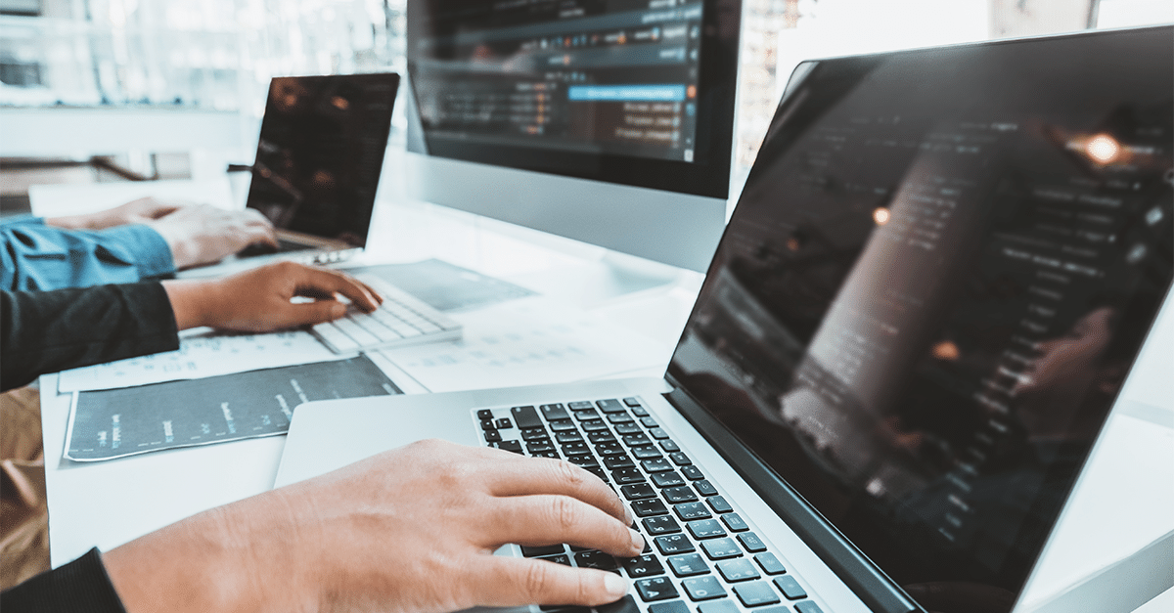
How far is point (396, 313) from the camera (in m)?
0.68
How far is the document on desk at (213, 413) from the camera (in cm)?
49.9
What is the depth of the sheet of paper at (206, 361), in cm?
60.6
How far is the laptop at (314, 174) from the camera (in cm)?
107.6
